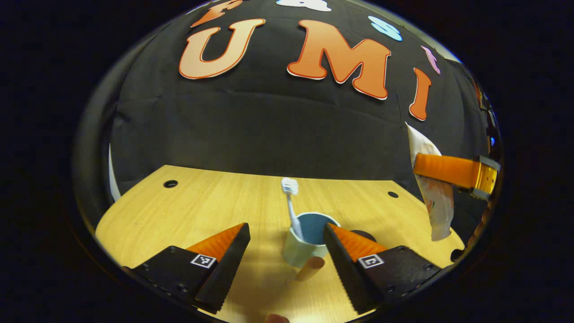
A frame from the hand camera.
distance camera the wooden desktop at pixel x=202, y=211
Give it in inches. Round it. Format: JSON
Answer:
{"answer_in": 12}
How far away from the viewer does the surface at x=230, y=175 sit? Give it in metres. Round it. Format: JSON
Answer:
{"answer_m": 0.50}
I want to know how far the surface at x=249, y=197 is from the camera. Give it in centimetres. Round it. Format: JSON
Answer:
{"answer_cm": 40}
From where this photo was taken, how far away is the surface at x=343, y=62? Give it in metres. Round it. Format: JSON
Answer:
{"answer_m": 0.33}
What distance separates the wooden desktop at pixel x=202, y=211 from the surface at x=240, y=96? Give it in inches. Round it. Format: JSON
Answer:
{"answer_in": 15}
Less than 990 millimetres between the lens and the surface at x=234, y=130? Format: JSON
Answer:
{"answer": true}
